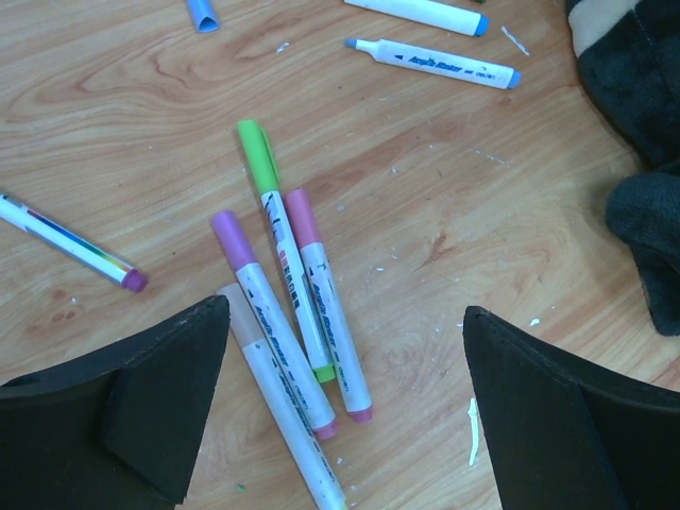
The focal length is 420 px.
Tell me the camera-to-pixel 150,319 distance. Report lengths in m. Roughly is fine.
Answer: 0.20 m
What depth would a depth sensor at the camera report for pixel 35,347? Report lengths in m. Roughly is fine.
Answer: 0.19 m
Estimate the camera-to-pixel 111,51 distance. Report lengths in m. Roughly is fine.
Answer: 0.22 m
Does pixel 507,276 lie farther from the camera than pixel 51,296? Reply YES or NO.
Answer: YES
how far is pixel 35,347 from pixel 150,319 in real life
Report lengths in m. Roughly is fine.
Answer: 0.05 m
